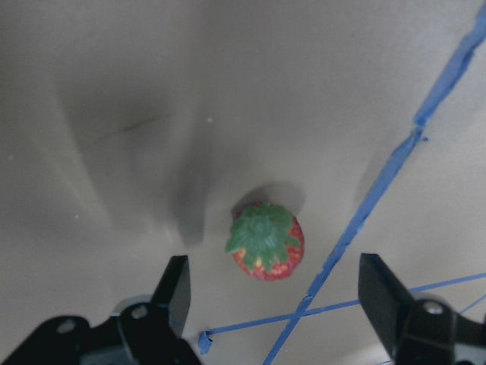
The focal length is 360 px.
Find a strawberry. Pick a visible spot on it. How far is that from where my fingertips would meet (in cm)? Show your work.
Where the fingertips would meet: at (274, 267), depth: about 15.9 cm
Strawberry: at (266, 243), depth: about 13.6 cm
Forward = object depth - fingertip depth = 13.6 - 15.9 = -2.3 cm
Right of the fingertips: about -0.5 cm
Down from the fingertips: about -1.5 cm
Total distance = sqrt(forward^2 + right^2 + down^2) = sqrt((-2.3)^2 + (-0.5)^2 + (-1.5)^2) = 2.8 cm
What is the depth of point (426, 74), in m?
0.124
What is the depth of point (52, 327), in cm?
9.6
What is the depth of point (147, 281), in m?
0.172
